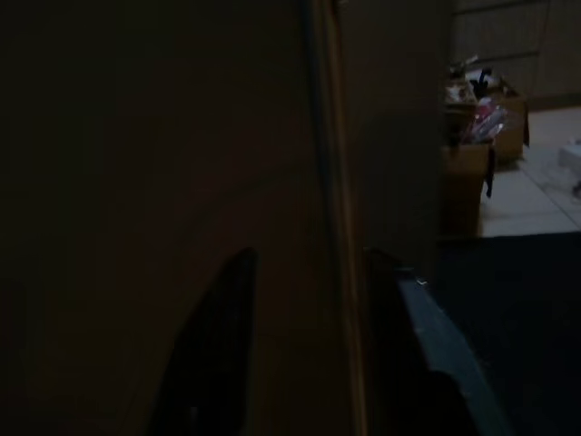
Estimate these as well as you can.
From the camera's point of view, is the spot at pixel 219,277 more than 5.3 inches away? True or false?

false

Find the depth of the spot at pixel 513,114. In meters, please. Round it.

1.03 meters

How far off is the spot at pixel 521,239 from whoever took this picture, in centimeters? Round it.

91 centimeters

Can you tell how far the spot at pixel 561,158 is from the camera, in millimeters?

1080 millimeters

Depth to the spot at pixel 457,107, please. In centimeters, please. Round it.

85 centimeters

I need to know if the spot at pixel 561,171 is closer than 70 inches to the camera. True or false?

true

